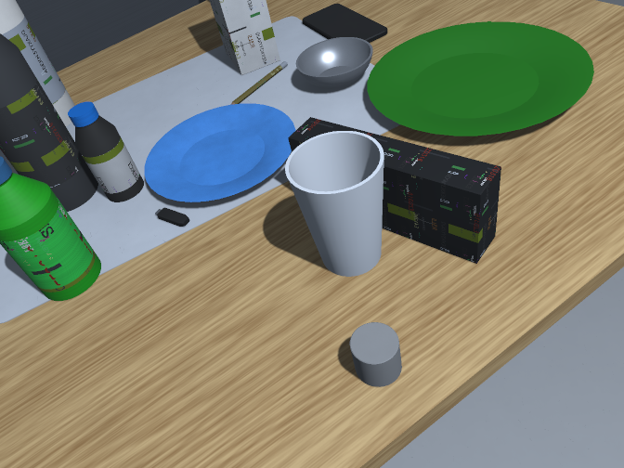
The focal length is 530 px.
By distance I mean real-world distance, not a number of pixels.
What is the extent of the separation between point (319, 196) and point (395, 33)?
48.9 centimetres

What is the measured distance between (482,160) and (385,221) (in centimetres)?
13.8

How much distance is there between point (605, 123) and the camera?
578 mm

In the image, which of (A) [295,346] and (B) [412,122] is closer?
(A) [295,346]

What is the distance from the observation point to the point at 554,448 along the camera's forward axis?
1.154 metres

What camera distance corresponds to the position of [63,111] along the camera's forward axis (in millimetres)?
787

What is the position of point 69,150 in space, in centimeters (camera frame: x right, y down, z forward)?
(-28.8, -9.8, 61.4)

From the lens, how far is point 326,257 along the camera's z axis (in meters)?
0.485

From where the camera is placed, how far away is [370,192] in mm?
421

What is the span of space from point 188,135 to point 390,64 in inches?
11.16

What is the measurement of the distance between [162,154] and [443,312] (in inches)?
16.06

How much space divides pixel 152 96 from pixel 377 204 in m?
0.514

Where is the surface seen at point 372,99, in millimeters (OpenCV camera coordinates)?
(74, -163, 654)

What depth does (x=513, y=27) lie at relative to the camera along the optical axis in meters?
0.714

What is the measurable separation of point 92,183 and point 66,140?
6.7 centimetres

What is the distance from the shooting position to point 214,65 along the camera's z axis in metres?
0.843

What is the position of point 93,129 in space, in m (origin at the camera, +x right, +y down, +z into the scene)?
(-0.242, -0.116, 0.575)

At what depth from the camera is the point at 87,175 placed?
2.125 feet

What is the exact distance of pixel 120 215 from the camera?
2.031 ft
